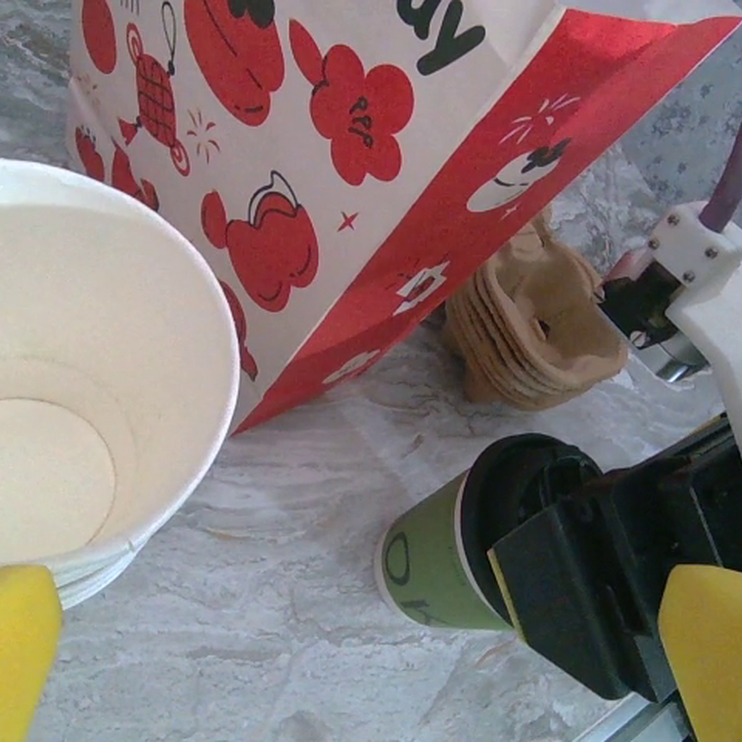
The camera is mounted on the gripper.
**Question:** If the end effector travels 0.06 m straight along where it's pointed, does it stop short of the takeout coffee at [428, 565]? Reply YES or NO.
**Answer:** YES

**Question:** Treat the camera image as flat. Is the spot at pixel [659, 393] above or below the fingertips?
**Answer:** Above

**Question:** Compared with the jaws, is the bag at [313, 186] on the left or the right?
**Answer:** Left

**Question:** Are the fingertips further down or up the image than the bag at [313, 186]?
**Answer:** Down

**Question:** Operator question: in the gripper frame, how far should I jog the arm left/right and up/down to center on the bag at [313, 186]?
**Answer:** 0.6 in to the left; 1.6 in up

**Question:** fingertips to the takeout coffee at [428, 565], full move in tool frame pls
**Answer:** 1.3 in to the right; 5.2 in down; 5.9 in forward

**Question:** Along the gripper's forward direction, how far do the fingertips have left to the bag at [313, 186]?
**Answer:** 5.6 in

